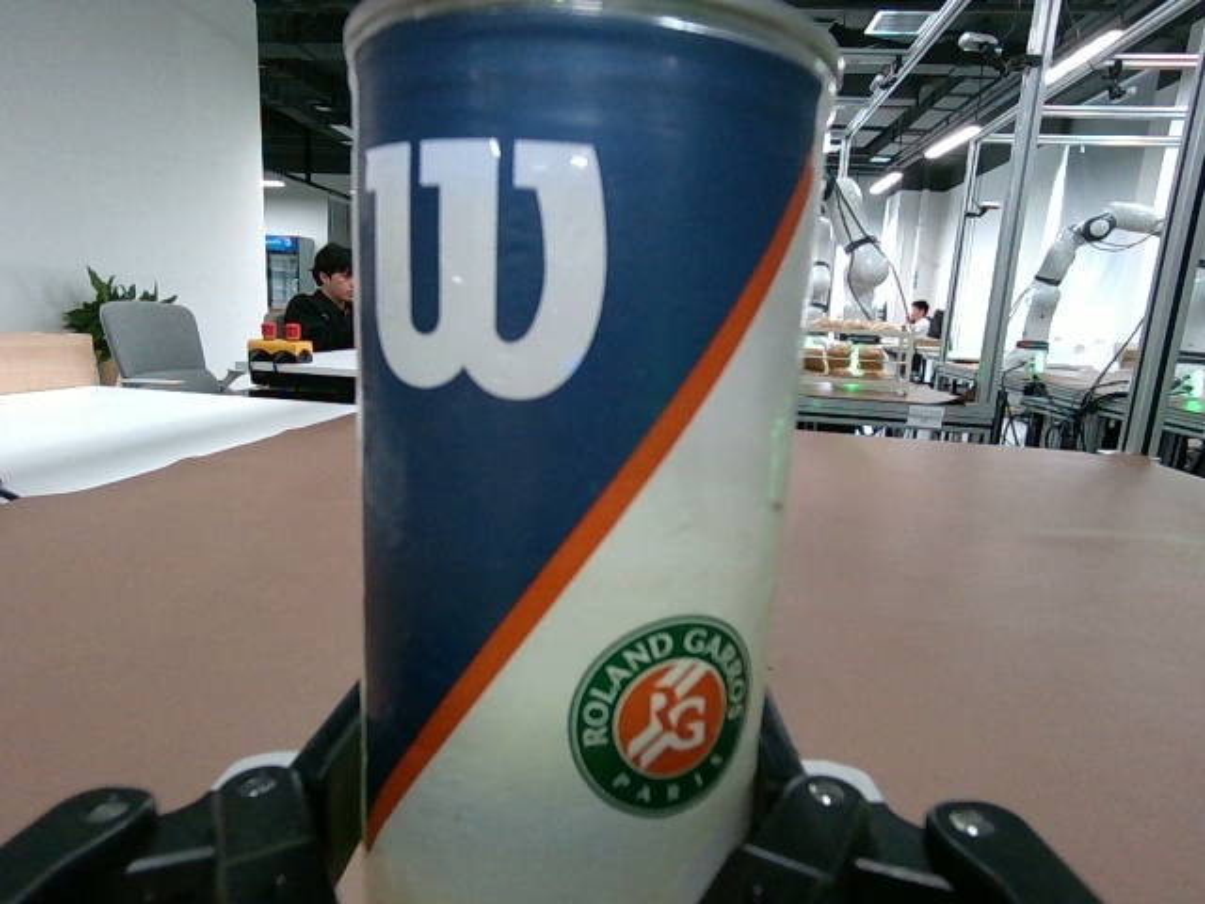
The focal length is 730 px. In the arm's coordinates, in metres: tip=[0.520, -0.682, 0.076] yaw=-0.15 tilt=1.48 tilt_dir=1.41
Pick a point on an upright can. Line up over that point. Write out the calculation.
Upright can: pixel (586, 452)
Going straight down, the gripper lands: below the picture
Gap right in the picture ~ 0.004 m
Gap up in the picture ~ -0.062 m (measured in the arm's xy plane; from this camera angle, the point appears above the landing spot)
Picture right, in the arm's axes = (cos(yaw), sin(yaw)) = (cos(-0.15), sin(-0.15)) = (0.989, -0.149)
Picture up, in the arm's axes = (-sin(yaw), cos(yaw)) = (0.149, 0.989)
Move = gap right * picture right + gap up * picture up = 0.004 * (0.989, -0.149) + (-0.062) * (0.149, 0.989) = (-0.005, -0.062) m
Target = tip + move = (0.520, -0.682) + (-0.005, -0.062) = (0.515, -0.744) m
Length of the move = sqrt((-0.005)**2 + (-0.062)**2) = 0.062 m
Already lined up (within 0.02 m)? 0.062 >= 0.02, so no
